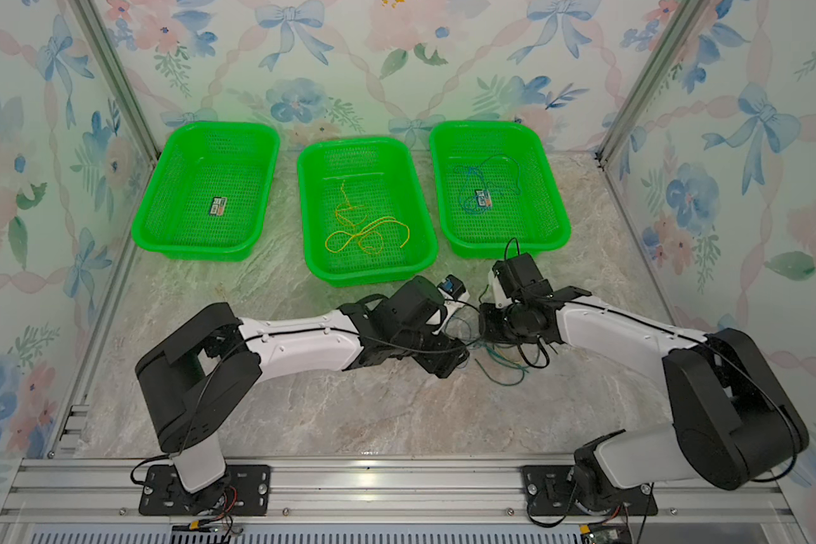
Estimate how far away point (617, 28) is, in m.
1.00
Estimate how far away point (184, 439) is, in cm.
46.0
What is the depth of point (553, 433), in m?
0.82
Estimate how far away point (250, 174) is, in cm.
118.3
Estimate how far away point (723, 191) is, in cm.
88.8
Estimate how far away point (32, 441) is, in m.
0.81
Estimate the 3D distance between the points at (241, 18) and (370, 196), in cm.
48.6
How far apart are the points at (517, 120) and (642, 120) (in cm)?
28.4
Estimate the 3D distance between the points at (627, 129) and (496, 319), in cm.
66.9
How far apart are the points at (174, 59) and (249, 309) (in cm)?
57.7
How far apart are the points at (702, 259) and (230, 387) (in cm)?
94.1
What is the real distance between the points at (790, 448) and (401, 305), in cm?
41.6
